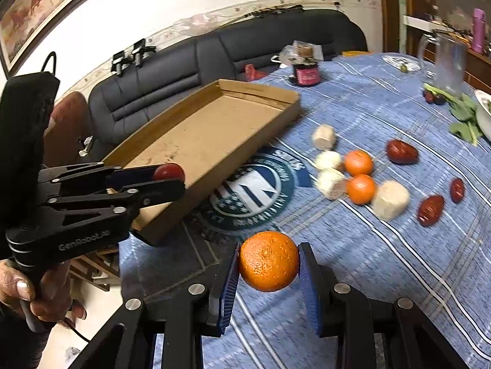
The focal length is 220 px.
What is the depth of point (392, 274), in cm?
16.0
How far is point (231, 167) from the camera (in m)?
0.258
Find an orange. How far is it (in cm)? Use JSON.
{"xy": [269, 261], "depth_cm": 10.3}
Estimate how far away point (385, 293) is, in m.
0.151
